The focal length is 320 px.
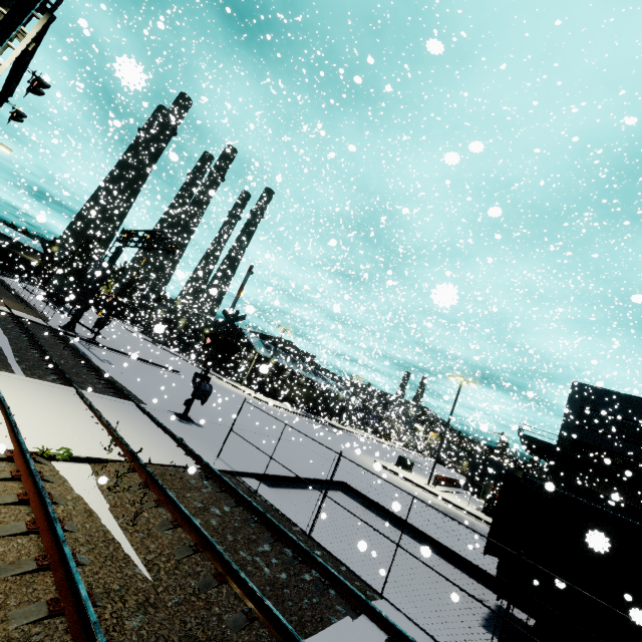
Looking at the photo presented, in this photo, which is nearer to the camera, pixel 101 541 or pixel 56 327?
pixel 101 541

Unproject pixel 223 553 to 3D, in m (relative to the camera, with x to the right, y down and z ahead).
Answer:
(-1.59, 3.76, 5.20)

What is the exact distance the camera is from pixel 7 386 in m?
8.59

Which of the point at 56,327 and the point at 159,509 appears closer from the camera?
the point at 159,509

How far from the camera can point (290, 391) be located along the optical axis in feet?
168

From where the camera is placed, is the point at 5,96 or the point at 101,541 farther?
the point at 5,96

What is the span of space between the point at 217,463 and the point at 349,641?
6239 millimetres

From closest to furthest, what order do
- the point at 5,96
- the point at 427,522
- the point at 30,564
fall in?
1. the point at 30,564
2. the point at 5,96
3. the point at 427,522

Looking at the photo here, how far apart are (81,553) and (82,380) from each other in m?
10.9

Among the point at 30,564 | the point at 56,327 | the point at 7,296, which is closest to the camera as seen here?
the point at 30,564

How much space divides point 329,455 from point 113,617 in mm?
19968

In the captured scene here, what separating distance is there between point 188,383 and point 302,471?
16.8 meters

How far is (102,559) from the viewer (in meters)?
4.38

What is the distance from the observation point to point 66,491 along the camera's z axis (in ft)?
18.3

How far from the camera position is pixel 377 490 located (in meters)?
16.7

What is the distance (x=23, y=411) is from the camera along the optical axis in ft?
24.8

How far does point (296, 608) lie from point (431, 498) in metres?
22.7

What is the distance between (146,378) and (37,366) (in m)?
8.57

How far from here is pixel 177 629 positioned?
12.8 feet

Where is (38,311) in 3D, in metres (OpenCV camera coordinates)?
(-24.71, -0.83, 28.09)

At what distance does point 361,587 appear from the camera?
6.59 m

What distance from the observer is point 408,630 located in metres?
5.71

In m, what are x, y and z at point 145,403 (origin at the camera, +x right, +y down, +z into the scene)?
(-7.77, 3.68, 14.26)
